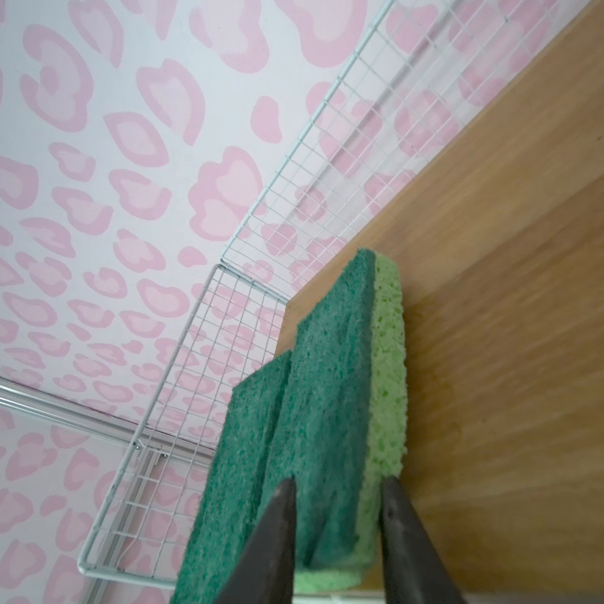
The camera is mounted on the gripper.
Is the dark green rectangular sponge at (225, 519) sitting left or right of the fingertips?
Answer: I'd say left.
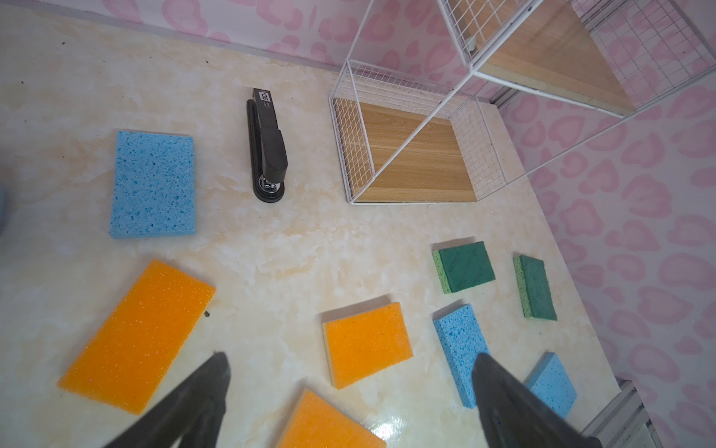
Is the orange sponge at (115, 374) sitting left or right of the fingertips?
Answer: I'd say left.
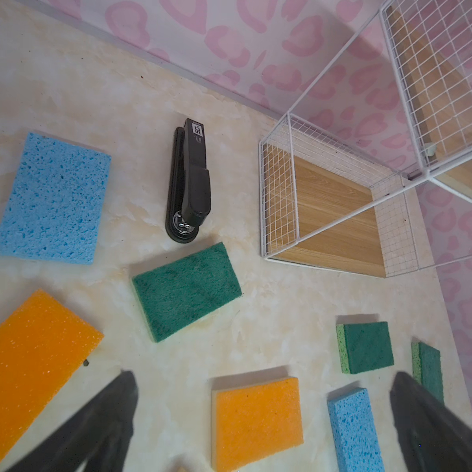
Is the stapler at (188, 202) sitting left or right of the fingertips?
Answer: I'd say left.
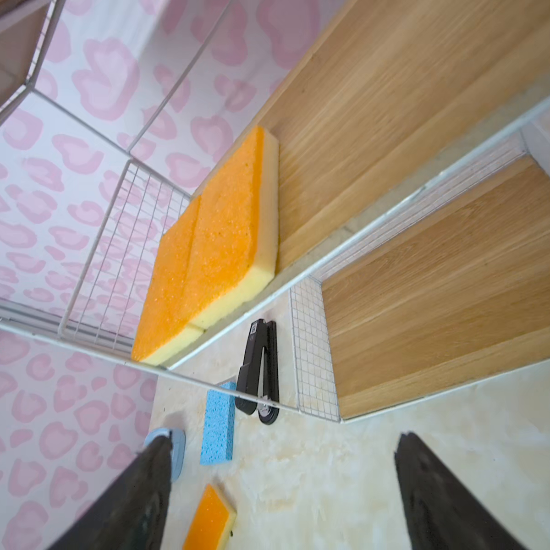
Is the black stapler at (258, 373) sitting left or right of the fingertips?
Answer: I'd say left.
